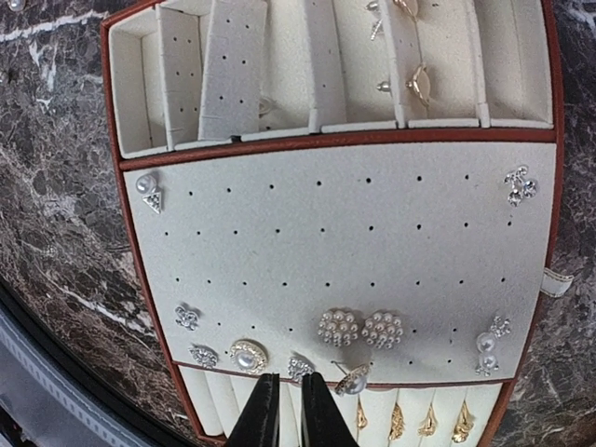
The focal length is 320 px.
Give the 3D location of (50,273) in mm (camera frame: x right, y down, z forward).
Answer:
(-167, 34, 179)

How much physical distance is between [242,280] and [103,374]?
0.182 m

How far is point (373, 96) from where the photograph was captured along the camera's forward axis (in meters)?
0.096

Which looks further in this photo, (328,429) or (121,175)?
(121,175)

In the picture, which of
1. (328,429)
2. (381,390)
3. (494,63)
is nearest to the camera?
(328,429)

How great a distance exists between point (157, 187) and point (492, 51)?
126 mm

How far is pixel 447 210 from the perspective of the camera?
8.4 centimetres

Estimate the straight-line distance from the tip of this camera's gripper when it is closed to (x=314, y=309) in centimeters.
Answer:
2.7

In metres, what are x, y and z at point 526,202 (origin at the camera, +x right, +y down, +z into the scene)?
(0.070, -0.006, 0.076)

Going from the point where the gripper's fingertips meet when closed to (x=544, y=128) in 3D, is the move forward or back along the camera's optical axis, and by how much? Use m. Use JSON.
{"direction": "back", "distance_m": 0.023}

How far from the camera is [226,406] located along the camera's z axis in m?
0.137

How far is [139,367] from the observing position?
0.180m

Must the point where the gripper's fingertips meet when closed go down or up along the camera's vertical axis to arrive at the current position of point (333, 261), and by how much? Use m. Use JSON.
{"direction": "up", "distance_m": 0.041}

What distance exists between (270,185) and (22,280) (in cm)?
24.3

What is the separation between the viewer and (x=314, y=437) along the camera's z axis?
2.43 inches

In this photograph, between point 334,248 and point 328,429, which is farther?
point 334,248

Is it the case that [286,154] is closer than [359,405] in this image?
Yes

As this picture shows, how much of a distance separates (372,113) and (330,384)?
100 mm

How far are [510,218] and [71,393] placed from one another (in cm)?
35.0

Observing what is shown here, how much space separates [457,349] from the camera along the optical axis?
0.314 feet

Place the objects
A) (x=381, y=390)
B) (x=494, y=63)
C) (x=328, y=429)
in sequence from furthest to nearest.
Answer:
(x=381, y=390)
(x=494, y=63)
(x=328, y=429)

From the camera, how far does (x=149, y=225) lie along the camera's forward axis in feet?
0.371

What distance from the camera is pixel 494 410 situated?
0.103m

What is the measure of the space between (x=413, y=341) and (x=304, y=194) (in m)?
0.062

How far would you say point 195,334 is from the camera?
124 mm

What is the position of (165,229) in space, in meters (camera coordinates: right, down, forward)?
(-0.045, 0.002, 0.111)

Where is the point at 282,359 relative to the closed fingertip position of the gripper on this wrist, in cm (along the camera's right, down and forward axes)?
(-0.3, 0.0, 2.2)
